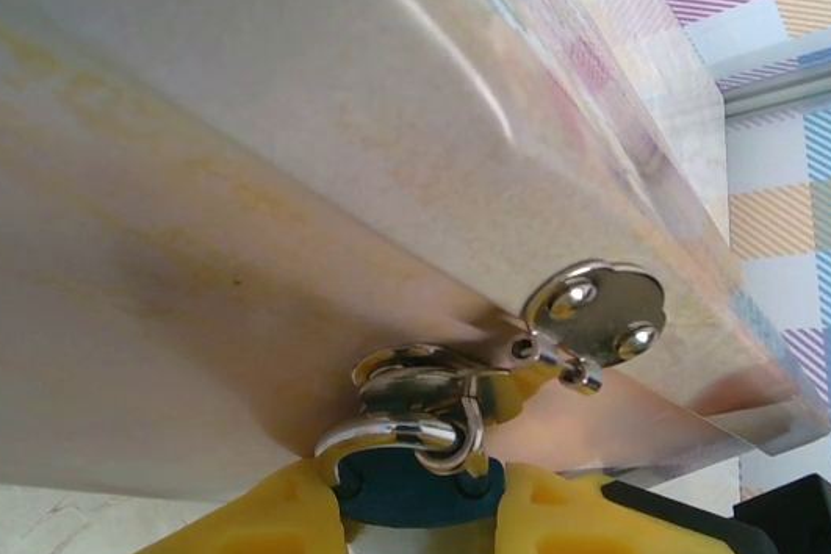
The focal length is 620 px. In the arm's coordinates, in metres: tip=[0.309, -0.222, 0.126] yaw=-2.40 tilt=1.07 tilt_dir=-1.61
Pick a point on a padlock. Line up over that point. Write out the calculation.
Padlock: at (412, 493)
Where the gripper would land: (423, 503)
Error right in the image: about -0.012 m
Error up in the image: about 0.003 m
Image right, in the arm's axes = (cos(yaw), sin(yaw)) = (cos(-2.40), sin(-2.40)) = (-0.737, -0.675)
Image up, in the arm's axes = (-sin(yaw), cos(yaw)) = (0.675, -0.737)
Move = error right * image right + error up * image up = -0.012 * (-0.737, -0.675) + 0.003 * (0.675, -0.737) = (0.011, 0.006) m
Target = tip + move = (0.309, -0.222) + (0.011, 0.006) = (0.320, -0.216) m
Distance to move = sqrt(0.011^2 + 0.006^2) = 0.013 m
Lined up to begin with (within 0.02 m)? 0.013 < 0.02, so yes
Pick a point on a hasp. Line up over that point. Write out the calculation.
Hasp: at (600, 313)
Where the gripper would land: (423, 503)
Error right in the image: about -0.010 m (measured in the arm's xy plane; from this camera angle, the point appears right of the landing spot)
Error up in the image: about 0.025 m
Image right, in the arm's axes = (cos(yaw), sin(yaw)) = (cos(-2.40), sin(-2.40)) = (-0.737, -0.675)
Image up, in the arm's axes = (-sin(yaw), cos(yaw)) = (0.675, -0.737)
Move = error right * image right + error up * image up = -0.010 * (-0.737, -0.675) + 0.025 * (0.675, -0.737) = (0.024, -0.012) m
Target = tip + move = (0.309, -0.222) + (0.024, -0.012) = (0.333, -0.234) m
Distance to move = sqrt(0.024^2 + (-0.012)^2) = 0.027 m
Lined up to begin with (within 0.02 m)? 0.027 >= 0.02, so no
